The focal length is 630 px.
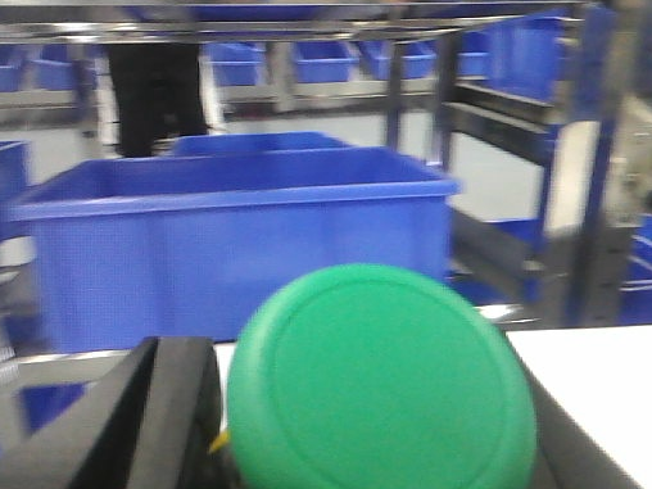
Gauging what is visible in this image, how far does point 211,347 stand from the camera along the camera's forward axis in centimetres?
11.1

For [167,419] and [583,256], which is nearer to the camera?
[167,419]

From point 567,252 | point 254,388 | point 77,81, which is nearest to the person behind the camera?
point 254,388

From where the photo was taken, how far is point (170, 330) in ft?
2.229

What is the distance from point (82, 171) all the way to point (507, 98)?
2.322ft

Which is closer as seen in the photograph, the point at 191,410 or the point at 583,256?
the point at 191,410

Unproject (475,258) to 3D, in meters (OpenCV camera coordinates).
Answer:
(0.241, 0.023, 1.026)

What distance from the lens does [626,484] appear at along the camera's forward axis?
0.080m

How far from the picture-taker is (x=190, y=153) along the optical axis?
1.342 m

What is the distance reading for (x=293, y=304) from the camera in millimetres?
89

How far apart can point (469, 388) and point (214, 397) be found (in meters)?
0.045

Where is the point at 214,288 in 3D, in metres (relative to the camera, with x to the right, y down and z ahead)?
(-0.117, 0.046, 0.671)

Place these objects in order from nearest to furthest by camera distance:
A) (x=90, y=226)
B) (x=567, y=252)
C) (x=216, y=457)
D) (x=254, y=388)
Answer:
1. (x=254, y=388)
2. (x=216, y=457)
3. (x=90, y=226)
4. (x=567, y=252)

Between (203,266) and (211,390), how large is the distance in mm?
566

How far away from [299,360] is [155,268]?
594 mm

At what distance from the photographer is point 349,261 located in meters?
0.689

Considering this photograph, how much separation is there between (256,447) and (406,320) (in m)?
0.026

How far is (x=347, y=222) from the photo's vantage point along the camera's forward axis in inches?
26.57

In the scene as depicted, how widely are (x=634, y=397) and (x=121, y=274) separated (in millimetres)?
495

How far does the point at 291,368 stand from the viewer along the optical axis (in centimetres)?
8.2

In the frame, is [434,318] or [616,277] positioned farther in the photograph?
[616,277]

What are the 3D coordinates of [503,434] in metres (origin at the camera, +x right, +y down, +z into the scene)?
(0.022, 0.023, 0.079)

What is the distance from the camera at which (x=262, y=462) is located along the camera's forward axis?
7.7cm
